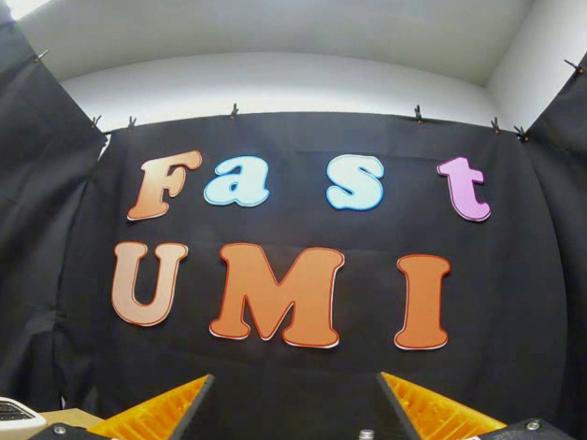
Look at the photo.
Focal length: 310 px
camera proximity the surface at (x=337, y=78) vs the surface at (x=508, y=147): the surface at (x=508, y=147)
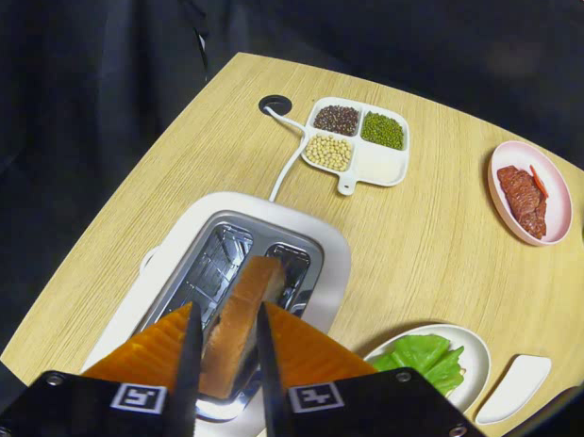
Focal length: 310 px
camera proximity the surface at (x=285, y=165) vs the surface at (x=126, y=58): the surface at (x=285, y=165)
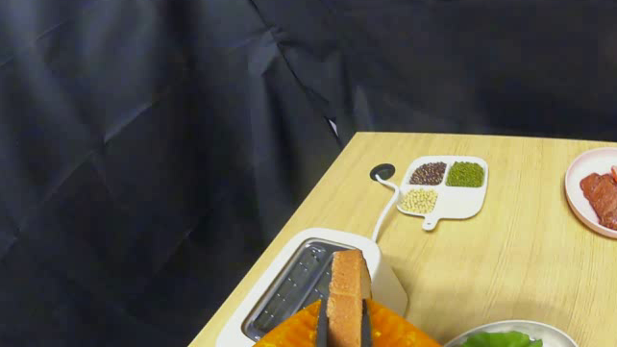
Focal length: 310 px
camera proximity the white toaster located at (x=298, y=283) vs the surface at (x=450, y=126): the white toaster located at (x=298, y=283)
